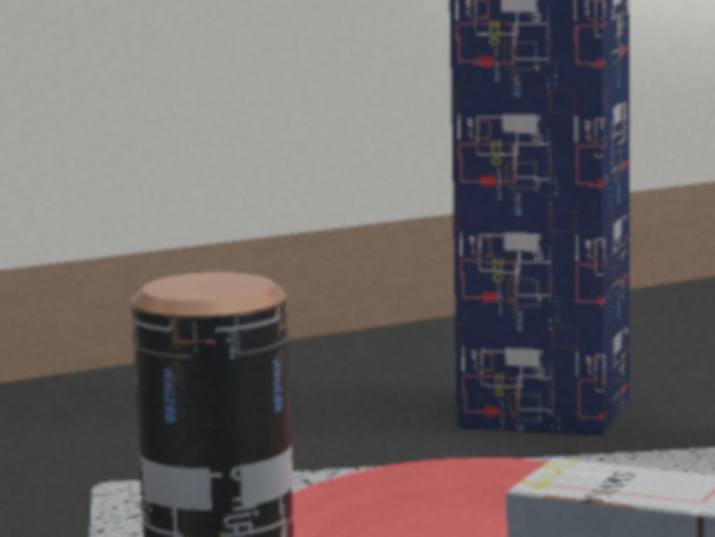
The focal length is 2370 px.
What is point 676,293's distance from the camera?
140.3cm

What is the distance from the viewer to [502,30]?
1.084 m

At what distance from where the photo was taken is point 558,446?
3.594ft

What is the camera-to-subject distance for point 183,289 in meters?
0.821

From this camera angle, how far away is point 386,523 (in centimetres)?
97.4

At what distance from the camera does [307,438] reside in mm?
1122

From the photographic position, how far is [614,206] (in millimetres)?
1115

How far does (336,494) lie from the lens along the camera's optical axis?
0.986 metres

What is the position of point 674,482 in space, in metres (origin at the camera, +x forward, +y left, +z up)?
(0.735, -0.099, -0.067)

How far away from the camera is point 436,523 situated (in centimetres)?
97.5
